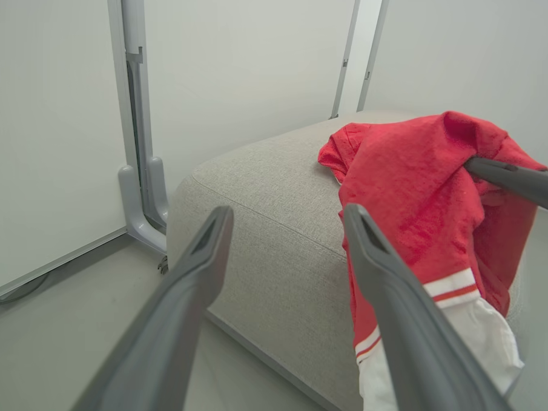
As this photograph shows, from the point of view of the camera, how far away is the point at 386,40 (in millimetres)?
1188

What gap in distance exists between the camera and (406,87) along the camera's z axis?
3.988ft

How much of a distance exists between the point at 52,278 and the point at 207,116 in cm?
55.6

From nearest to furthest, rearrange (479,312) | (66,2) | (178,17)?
(479,312) → (66,2) → (178,17)

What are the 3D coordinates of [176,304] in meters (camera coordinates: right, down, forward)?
(-0.022, 0.023, 0.070)

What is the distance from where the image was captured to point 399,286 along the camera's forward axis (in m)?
0.067

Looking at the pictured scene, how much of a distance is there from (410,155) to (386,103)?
1.262m

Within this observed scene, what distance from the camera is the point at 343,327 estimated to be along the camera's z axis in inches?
13.89

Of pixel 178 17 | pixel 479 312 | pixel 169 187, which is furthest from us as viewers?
pixel 169 187

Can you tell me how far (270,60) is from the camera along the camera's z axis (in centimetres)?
98.1

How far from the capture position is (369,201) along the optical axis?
0.701 ft

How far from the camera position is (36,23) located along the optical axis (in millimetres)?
476

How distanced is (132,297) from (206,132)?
0.480 meters

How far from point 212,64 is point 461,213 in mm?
793

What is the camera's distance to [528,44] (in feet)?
2.964

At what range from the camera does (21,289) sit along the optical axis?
683 mm

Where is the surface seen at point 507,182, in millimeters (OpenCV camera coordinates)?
(135, -13, 158)

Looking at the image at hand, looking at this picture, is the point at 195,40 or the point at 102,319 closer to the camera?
the point at 102,319

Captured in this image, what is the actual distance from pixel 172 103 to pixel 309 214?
1.760 feet

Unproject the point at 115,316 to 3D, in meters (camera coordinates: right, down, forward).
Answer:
(-0.331, 0.234, 0.651)

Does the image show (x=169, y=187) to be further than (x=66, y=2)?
Yes

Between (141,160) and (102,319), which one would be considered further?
(141,160)

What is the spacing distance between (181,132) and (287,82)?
501 millimetres
